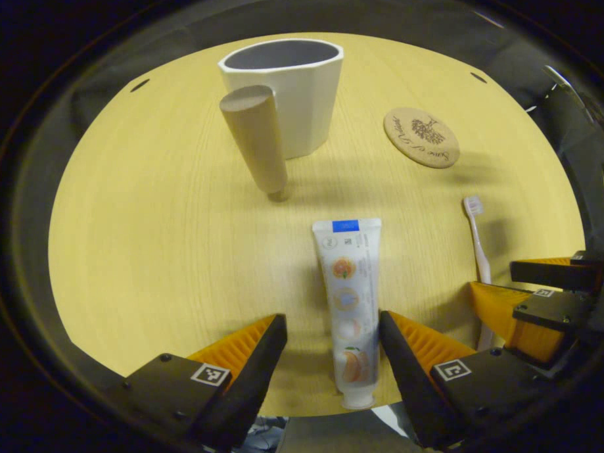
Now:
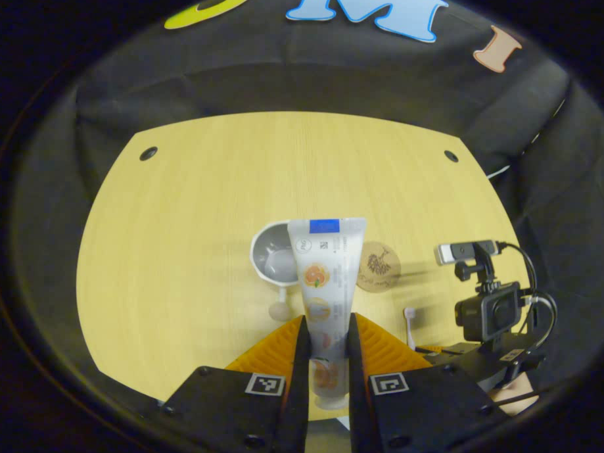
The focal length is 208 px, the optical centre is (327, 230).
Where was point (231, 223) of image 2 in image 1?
[219, 108]
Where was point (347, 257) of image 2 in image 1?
moved
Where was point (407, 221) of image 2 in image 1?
[452, 110]
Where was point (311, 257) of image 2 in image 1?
moved
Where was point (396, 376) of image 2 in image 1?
on the gripper
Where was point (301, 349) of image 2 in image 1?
on the gripper
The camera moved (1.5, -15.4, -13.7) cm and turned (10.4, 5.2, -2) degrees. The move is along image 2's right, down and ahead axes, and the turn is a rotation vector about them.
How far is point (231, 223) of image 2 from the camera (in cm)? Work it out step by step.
In image 1: (219, 108)
Lens distortion: too large to triangulate
Estimated depth ~ 38.6 cm
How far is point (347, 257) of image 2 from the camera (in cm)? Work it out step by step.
In image 1: it moved, so can't triangulate
Estimated depth ~ 9.6 cm
